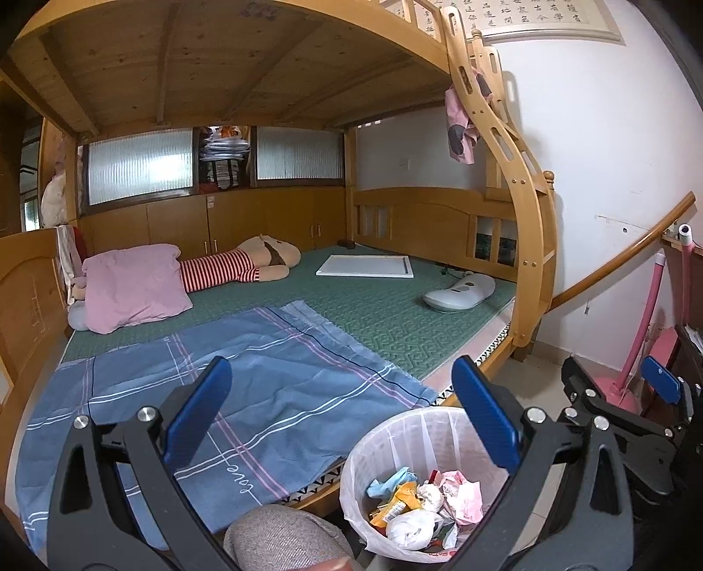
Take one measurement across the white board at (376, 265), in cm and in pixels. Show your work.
Real size ≈ 49.9 cm
Opposite edges: (322, 265), (411, 266)
Size in the image = √((411 − 322)² + (266 − 265)²) = 89 px
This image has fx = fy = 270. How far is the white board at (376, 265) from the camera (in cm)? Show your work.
Distance from the camera = focal length × real size ÷ size in the image = 270 × 49.9 ÷ 89 = 151.4 cm
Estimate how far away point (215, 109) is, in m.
1.157
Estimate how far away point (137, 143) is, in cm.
110.5
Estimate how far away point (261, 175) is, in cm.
164.6
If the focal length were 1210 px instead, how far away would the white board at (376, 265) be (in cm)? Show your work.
Distance from the camera = focal length × real size ÷ size in the image = 1210 × 49.9 ÷ 89 = 678.4 cm
